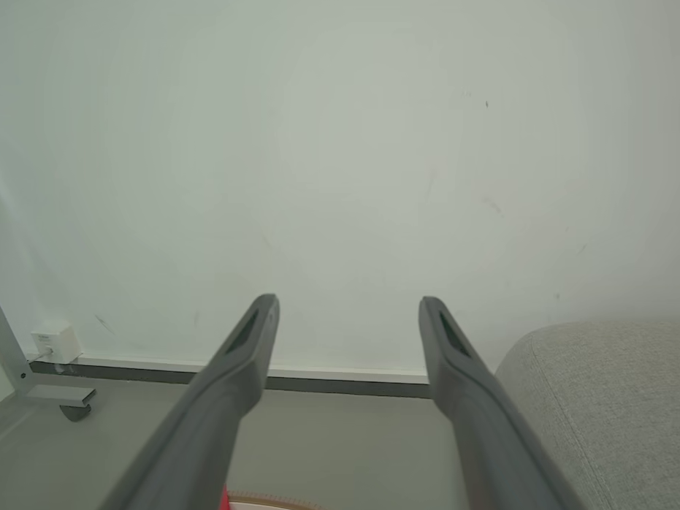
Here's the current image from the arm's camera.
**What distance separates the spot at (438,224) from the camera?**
about 64.5 cm

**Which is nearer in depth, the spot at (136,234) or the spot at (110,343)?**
the spot at (136,234)

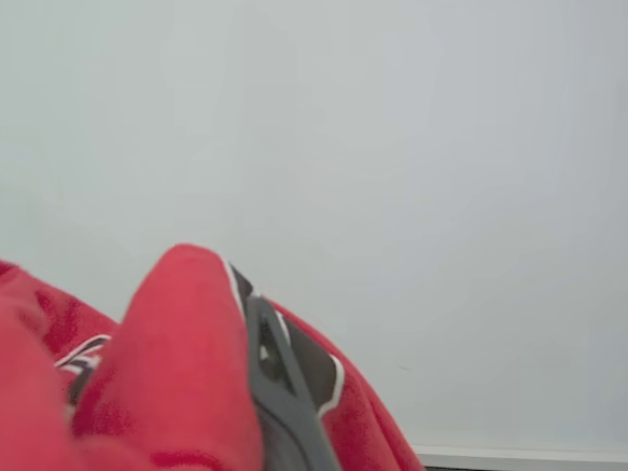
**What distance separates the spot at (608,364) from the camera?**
about 62.0 cm

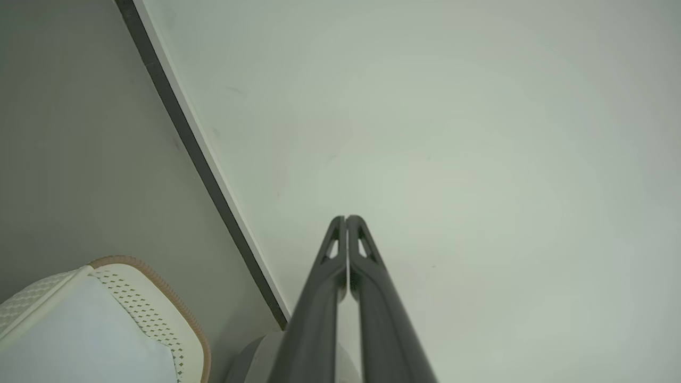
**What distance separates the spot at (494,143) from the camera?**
about 60.5 cm

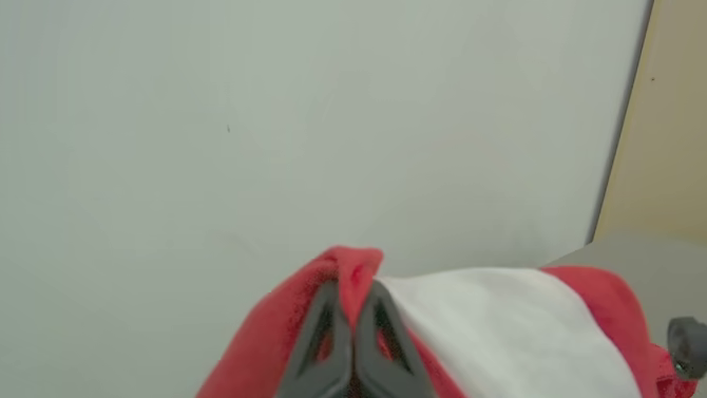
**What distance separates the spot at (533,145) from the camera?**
about 131.8 cm

